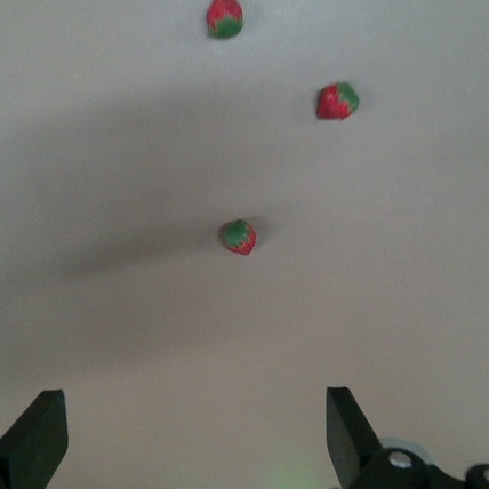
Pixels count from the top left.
Prompt: Tell me the width of the red strawberry at (239,234) in the real world. (Unit: millimetres)
Response: About 32 mm.

